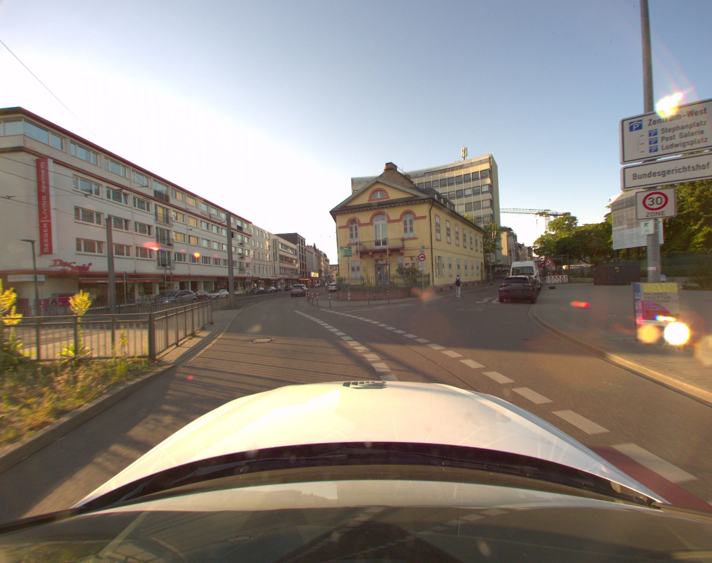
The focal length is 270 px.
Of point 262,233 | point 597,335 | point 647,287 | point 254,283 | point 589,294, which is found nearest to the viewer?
point 597,335

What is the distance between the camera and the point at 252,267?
199 ft

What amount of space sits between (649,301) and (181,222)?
47658 millimetres

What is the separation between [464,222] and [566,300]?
76.9 feet

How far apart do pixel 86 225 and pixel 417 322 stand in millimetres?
32436

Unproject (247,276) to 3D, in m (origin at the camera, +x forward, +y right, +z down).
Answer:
(49.99, -21.20, -0.58)

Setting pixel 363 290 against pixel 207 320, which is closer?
pixel 207 320

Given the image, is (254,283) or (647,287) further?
(254,283)

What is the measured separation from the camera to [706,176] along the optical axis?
5.15 meters

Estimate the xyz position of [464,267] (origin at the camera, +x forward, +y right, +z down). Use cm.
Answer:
(3532, 1377, -166)

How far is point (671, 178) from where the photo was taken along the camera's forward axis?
17.7ft

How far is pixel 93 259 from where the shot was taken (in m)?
25.4

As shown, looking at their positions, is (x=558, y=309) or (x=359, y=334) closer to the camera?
(x=359, y=334)

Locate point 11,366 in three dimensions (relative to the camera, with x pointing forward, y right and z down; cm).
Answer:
(501, -657, 160)

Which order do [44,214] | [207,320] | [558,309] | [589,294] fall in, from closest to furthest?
[207,320] < [558,309] < [589,294] < [44,214]

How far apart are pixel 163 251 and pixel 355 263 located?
2615cm

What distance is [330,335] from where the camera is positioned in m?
7.36

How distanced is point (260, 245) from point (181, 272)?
29.4 metres

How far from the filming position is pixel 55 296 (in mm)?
21946

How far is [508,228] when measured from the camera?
7794cm

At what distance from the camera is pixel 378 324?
903 cm

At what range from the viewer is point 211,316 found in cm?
1063

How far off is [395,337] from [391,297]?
44.3ft
